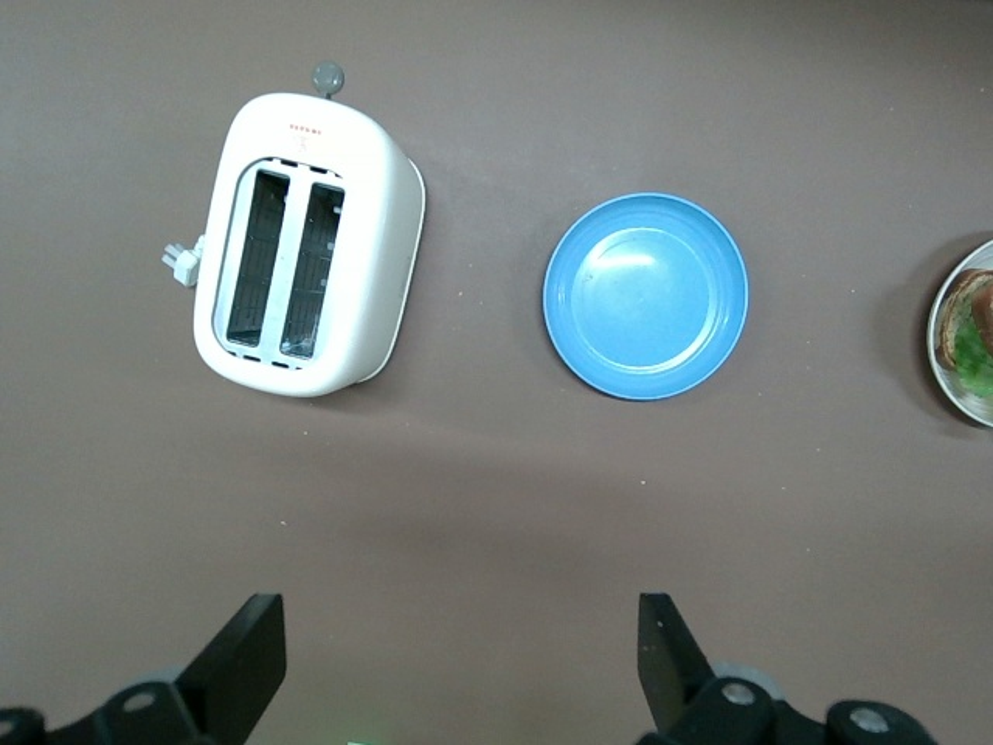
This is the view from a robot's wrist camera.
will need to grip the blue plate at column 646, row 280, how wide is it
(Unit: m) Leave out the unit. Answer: 0.196
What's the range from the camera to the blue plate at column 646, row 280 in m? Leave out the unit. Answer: 0.590
